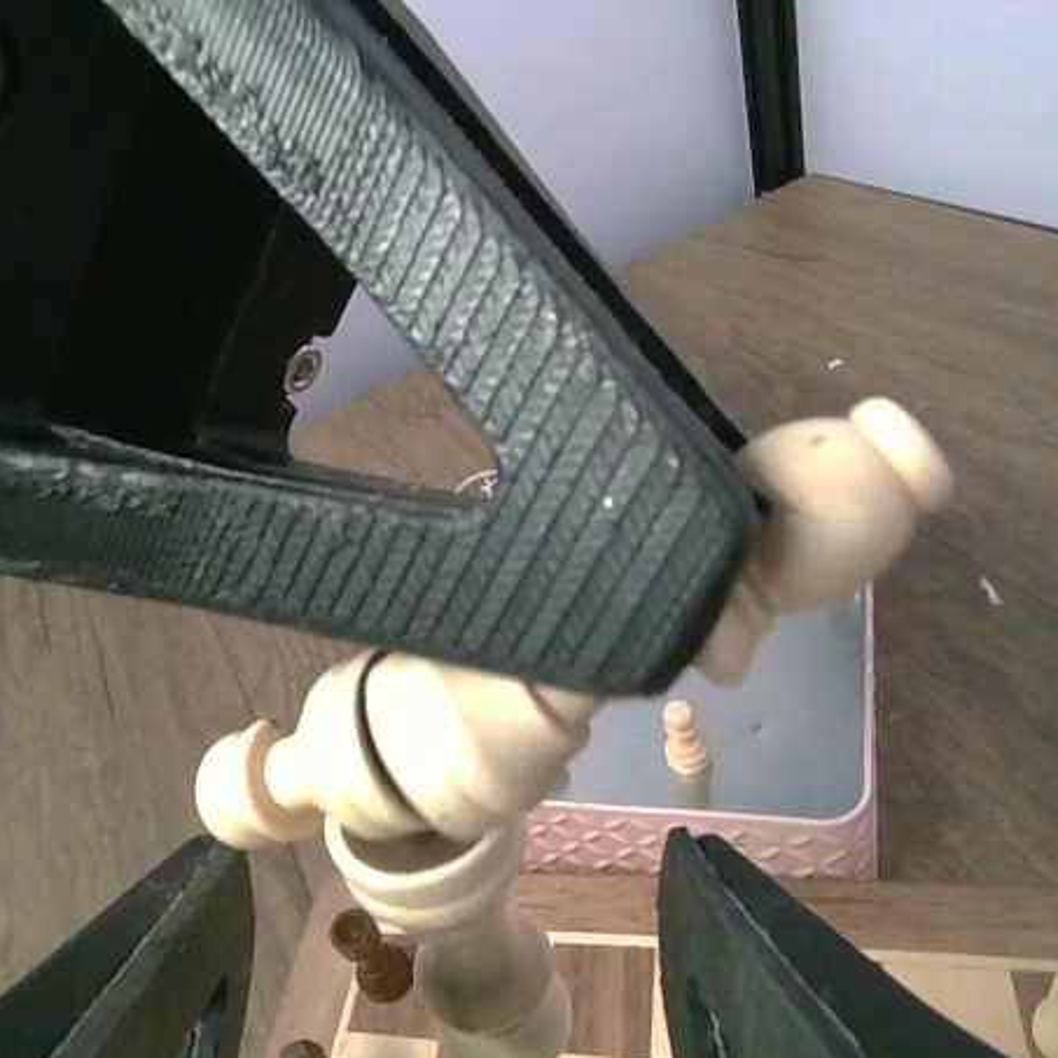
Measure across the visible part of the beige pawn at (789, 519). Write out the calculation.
True size ~ 1.2 cm
Edge pixels: (739, 453), (847, 594)
Size in pixels = sqrt((847 - 739)**2 + (594 - 453)**2) = 178 px
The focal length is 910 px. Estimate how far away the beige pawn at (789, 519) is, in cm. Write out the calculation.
Distance from the camera = focal length * true size / size in pixels = 910 * 1.2 / 178 = 6.1 cm
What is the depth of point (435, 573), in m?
0.062
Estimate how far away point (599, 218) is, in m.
0.710
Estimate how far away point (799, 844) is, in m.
0.253
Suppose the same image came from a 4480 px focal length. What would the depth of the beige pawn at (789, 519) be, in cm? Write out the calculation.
Distance from the camera = focal length * true size / size in pixels = 4480 * 1.2 / 178 = 30.2 cm
